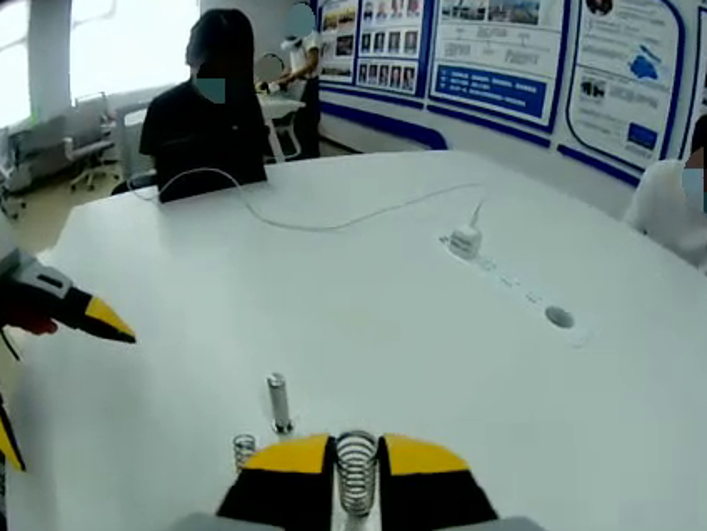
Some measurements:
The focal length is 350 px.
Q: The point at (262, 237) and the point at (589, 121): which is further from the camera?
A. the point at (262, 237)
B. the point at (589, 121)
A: B. the point at (589, 121)
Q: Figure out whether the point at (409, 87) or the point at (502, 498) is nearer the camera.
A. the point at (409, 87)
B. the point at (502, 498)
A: B. the point at (502, 498)
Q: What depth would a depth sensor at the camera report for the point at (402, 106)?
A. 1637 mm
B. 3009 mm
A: B. 3009 mm
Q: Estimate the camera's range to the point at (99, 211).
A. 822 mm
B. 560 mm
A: B. 560 mm
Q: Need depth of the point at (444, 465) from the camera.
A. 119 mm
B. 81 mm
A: B. 81 mm
